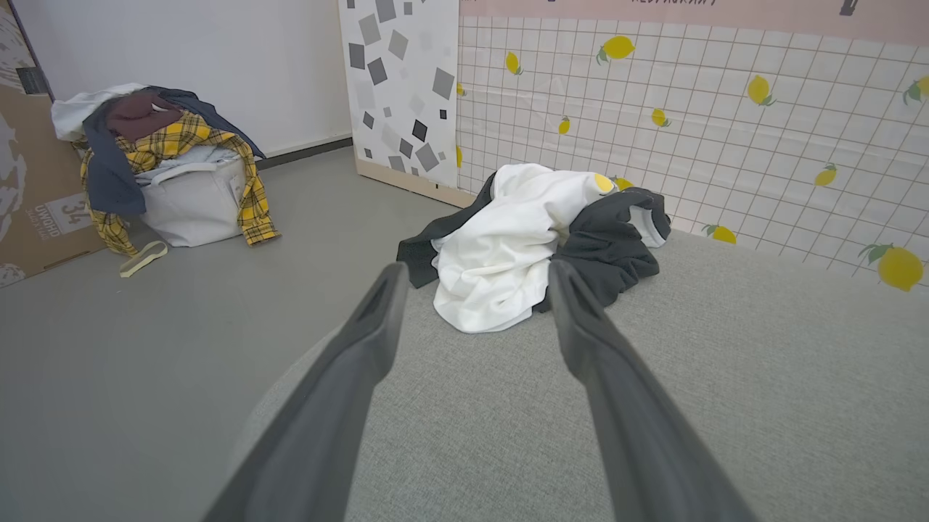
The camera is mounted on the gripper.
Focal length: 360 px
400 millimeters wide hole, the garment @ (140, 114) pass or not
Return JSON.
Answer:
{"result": true}
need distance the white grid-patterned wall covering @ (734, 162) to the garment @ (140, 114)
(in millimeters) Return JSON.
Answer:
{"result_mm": 1456}
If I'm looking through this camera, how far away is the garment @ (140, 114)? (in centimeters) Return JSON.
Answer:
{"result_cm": 89.5}
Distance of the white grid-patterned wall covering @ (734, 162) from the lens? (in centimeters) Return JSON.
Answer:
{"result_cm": 78.4}
